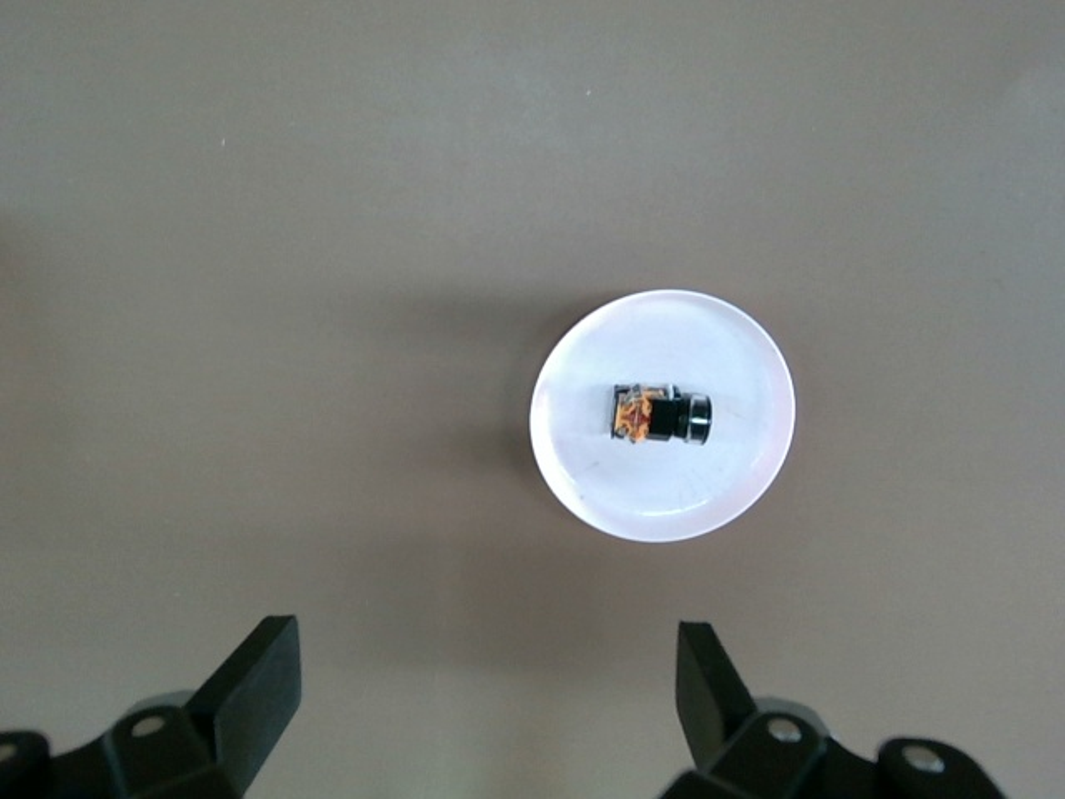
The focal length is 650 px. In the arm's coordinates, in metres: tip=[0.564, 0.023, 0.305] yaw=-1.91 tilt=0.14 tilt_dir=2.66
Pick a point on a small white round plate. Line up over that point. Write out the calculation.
Small white round plate: at (649, 490)
Where the gripper would land: (525, 377)
Gap right in the image ≈ 0.092 m
Gap up in the image ≈ -0.087 m
Image right, in the arm's axes = (cos(yaw), sin(yaw)) = (cos(-1.91), sin(-1.91)) = (-0.333, -0.943)
Image up, in the arm's axes = (-sin(yaw), cos(yaw)) = (0.943, -0.333)
Move = gap right × image right + gap up × image up = 0.092 × (-0.333, -0.943) + (-0.087) × (0.943, -0.333) = (-0.113, -0.058) m
Target = tip + move = (0.564, 0.023) + (-0.113, -0.058) = (0.451, -0.035) m
Distance to move = √((-0.113)² + (-0.058)²) = 0.127 m
Lined up before the move (within 0.02 m)? 0.127 ≥ 0.02, so no
